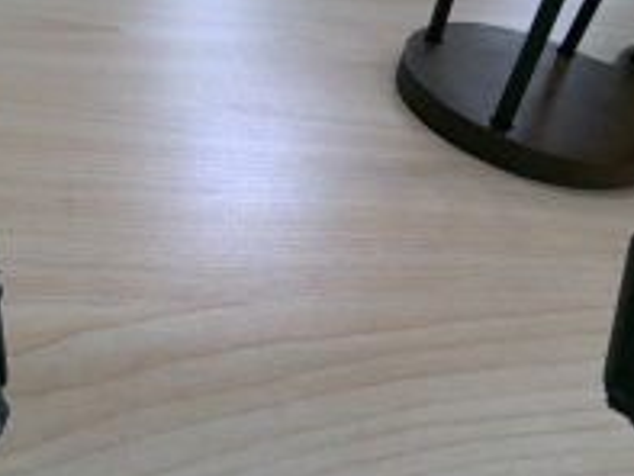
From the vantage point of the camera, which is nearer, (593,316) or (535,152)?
(593,316)

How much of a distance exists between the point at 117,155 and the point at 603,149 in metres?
0.171

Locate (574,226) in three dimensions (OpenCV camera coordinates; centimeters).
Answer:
(8.3, -0.3, 23.8)

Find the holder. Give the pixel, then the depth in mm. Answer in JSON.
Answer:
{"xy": [584, 110], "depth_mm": 283}

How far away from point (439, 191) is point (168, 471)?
13.6 centimetres

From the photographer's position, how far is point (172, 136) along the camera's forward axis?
22.2 cm

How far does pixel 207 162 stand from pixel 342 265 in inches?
2.19

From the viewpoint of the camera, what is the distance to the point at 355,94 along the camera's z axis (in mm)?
274

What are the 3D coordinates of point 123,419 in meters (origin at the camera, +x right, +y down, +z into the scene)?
(-0.040, 0.037, 0.140)

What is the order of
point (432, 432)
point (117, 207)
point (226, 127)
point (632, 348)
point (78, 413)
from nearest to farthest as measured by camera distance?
point (632, 348)
point (78, 413)
point (432, 432)
point (117, 207)
point (226, 127)

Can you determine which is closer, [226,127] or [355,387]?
[355,387]

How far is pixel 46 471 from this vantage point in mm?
127

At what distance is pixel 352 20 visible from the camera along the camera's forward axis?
1.079ft

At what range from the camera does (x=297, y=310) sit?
0.580ft

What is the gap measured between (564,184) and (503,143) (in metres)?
0.027

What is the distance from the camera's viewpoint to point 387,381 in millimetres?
166

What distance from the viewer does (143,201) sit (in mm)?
194

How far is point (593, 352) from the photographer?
0.633 ft
